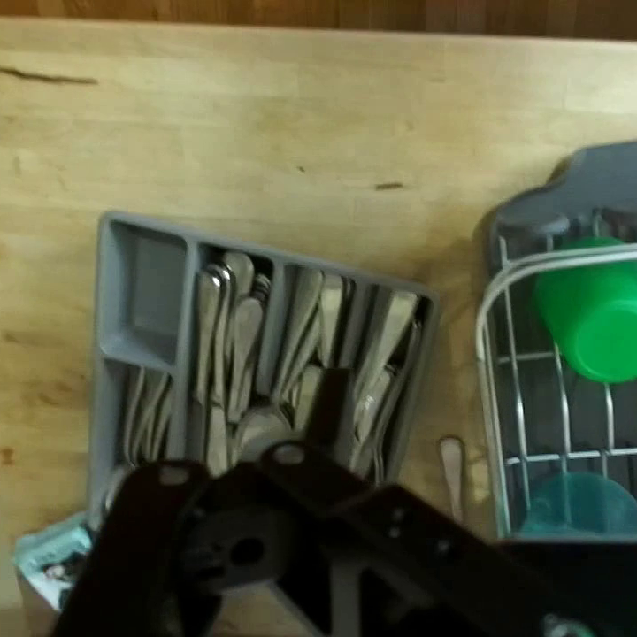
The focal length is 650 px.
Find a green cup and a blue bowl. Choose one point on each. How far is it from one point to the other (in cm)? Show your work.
Green cup: pixel (595, 299), depth ≈ 36.9 cm
Blue bowl: pixel (584, 505), depth ≈ 47.4 cm
Difference across the image ≈ 14.9 cm
Depth difference = 47.4 - 36.9 = 10.5 cm
Straight-line distance = sqrt(difference across the image^2 + depth difference^2) = sqrt(14.9^2 + 10.5^2) = 18.2 cm
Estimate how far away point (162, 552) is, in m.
0.089
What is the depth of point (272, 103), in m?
0.468
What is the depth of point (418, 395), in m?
0.501
